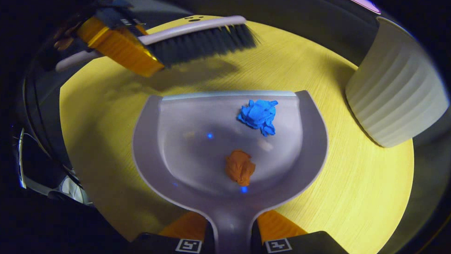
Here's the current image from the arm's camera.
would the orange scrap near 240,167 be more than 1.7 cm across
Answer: Yes
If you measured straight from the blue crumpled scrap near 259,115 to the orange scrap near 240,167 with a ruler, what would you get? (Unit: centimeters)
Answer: The estimated distance from the orange scrap near 240,167 to the blue crumpled scrap near 259,115 is 6.6 cm.
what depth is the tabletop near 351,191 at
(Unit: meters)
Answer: From where the picture was taken, the tabletop near 351,191 is about 0.133 m away.
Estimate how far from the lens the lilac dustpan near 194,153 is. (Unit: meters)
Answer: The depth of the lilac dustpan near 194,153 is 0.155 m.
